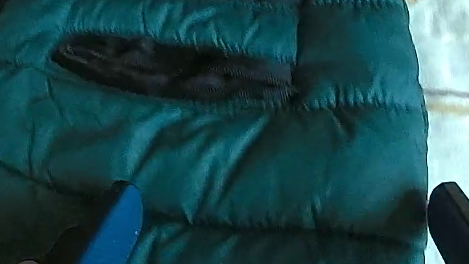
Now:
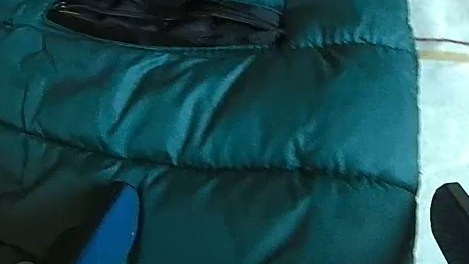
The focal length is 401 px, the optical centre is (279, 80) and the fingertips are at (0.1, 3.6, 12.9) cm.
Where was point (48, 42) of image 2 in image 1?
[54, 87]
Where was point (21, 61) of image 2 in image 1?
[26, 104]
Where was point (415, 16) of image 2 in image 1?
[422, 69]
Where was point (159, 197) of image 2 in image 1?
[175, 257]
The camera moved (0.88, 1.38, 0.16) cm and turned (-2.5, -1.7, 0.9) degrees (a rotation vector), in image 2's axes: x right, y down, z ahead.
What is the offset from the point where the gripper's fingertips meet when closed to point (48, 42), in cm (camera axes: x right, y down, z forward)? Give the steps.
Match in image 1: (54, 87)
Lens distortion: too large to triangulate
Depth by eye ≈ 14.9 cm
Right of the camera ≈ -9.8 cm
Down from the camera ≈ -1.6 cm
Offset = (right, down, depth) - fingertips = (-9.8, -1.6, 14.9) - (0.1, 3.6, 12.9) = (-9.9, -5.2, 2.0) cm
If I closed now, would that point be between the fingertips? no
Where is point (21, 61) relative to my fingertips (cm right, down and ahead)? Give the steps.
Match in image 1: (26, 104)
Lens distortion: too large to triangulate
Depth by eye ≈ 14.5 cm
Right of the camera ≈ -11.0 cm
Down from the camera ≈ -0.8 cm
Offset = (right, down, depth) - fingertips = (-11.0, -0.8, 14.5) - (0.1, 3.6, 12.9) = (-11.1, -4.4, 1.6) cm
If I closed now, would that point be between the fingertips? no
